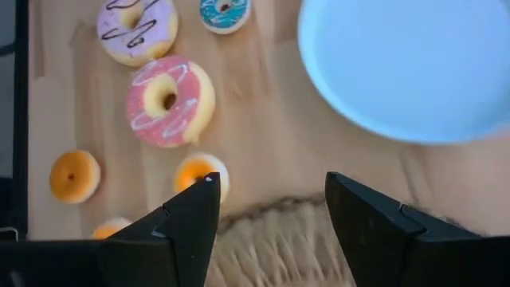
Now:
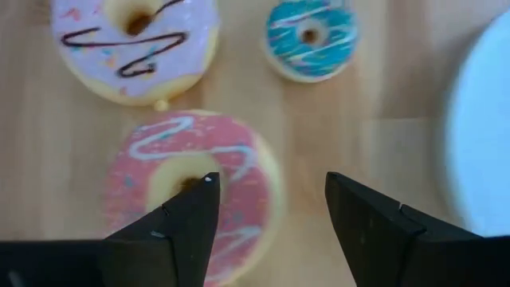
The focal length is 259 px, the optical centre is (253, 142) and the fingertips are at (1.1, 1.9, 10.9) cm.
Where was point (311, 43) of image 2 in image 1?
[224, 10]
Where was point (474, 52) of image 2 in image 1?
out of view
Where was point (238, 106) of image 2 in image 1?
[194, 55]
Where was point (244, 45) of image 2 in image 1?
[194, 23]
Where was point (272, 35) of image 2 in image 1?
[201, 10]
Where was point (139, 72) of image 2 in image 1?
[136, 43]
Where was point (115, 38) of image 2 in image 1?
[125, 31]
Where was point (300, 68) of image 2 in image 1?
[217, 25]
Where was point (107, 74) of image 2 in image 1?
[122, 47]
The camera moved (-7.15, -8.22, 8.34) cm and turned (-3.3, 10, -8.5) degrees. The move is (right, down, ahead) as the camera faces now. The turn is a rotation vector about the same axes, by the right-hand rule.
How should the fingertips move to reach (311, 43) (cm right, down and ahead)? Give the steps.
Same point in image 1: (224, 10)
Lens distortion: small
Without the rotation = (224, 10) rotated by (3.3, -10, 8.5) degrees = (198, -20)
Parallax in x = 198 - 311 = -113 px
Pixels from centre = 198 - 253 = -55 px
Depth = (focal length * move right - pixels from centre * move ahead) / parallax = (259 * (-7.15) - (-55) * 8.34) / (-113) = (-1851.85 - (-458.7)) / (-113) = -1393.15 / (-113) = 12.3 cm
Right of the camera = (x - centre x) * depth / focal length = (311 - 253) * 12.3 / 259 = 2.8 cm
Down from the camera = (y - centre y) * depth / focal length = (43 - 142) * 12.3 / 259 = -4.7 cm
From the fingertips = (right, down, depth) - fingertips = (2.8, -4.7, 12.3) - (1.1, 1.9, 10.9) = (1.7, -6.6, 1.4) cm
Would the fingertips close on that exact spot? no
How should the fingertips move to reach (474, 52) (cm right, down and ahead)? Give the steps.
Same point in image 1: out of view, so can't triangulate
Depth by eye: about 12.1 cm
Right of the camera: about 10.5 cm
Down from the camera: about -4.3 cm
From the fingertips = (right, down, depth) - fingertips = (10.5, -4.3, 12.1) - (1.1, 1.9, 10.9) = (9.4, -6.2, 1.2) cm
Would the fingertips close on that exact spot? no
